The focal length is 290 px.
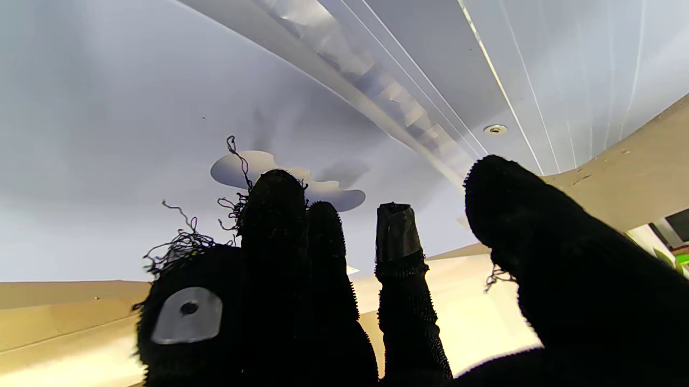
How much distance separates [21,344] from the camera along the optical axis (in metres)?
0.327

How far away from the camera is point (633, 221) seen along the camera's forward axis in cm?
56.7

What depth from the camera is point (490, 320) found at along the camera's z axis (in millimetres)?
470

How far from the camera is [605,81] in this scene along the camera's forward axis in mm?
146

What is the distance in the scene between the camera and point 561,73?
0.135m

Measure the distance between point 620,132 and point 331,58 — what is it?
0.216 metres

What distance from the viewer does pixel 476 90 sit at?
0.437 ft

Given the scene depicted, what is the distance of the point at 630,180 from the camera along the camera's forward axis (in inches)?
13.36

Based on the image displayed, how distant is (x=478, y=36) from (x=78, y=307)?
0.482 m

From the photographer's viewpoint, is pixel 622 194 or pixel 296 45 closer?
pixel 296 45

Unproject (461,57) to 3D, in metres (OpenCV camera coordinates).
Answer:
(0.048, -0.054, 0.116)

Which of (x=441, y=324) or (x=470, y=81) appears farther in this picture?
(x=441, y=324)

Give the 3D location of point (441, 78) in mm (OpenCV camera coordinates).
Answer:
(43, -48, 123)

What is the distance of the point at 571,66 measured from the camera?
0.133 metres

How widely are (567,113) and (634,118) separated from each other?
0.212 ft

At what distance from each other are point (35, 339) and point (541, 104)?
537 mm

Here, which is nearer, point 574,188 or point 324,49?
point 324,49

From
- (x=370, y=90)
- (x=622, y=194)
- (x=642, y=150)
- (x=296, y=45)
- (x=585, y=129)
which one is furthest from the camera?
(x=622, y=194)

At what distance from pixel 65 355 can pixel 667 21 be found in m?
0.567

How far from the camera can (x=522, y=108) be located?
0.152 meters

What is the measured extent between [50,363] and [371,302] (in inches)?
15.27

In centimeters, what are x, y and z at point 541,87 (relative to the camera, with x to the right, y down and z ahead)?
(9.8, -5.1, 14.2)

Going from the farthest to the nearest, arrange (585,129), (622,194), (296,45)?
1. (622,194)
2. (585,129)
3. (296,45)
